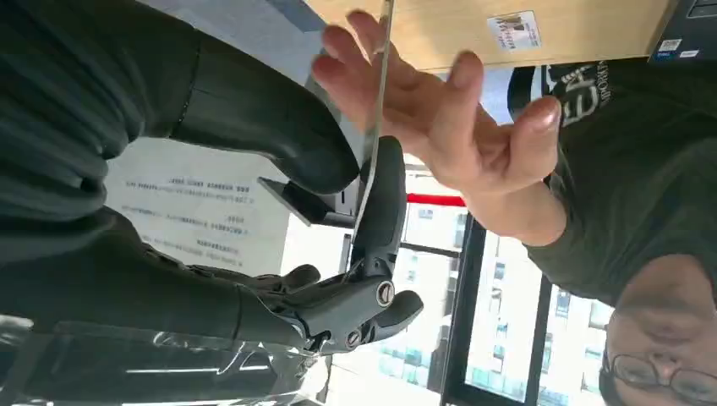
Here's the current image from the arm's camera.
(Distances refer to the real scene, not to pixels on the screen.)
**Question:** The point at (231, 232) and the point at (121, 205): distance?
**Answer:** 1.89 metres

**Question:** Which one is closer up, the point at (200, 185) or the point at (121, 205)?
**Answer:** The point at (200, 185)

**Question:** Range to the point at (592, 366)?
**Answer:** 2.97 metres

